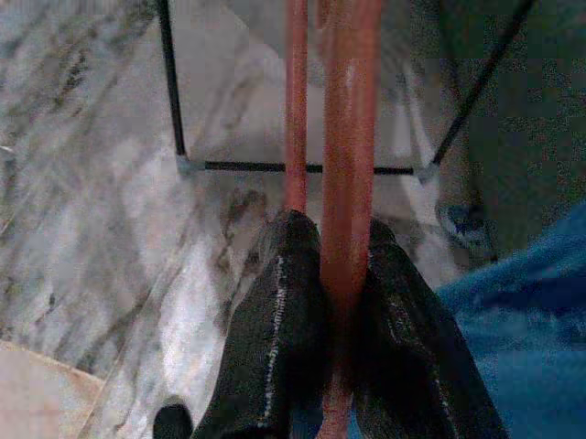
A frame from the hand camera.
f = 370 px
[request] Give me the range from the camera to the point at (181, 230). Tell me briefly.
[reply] About 29.9 inches from the camera.
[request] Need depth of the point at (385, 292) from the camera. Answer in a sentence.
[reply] It's roughly 2.4 inches from the lens.
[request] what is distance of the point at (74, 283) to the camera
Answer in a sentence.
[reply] It's roughly 27.4 inches from the lens.
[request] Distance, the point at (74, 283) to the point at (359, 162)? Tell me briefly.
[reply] ~30.6 inches
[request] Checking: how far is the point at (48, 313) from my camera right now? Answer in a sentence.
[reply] I'd say 26.5 inches.
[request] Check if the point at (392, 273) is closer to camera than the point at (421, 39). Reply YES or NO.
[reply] YES.
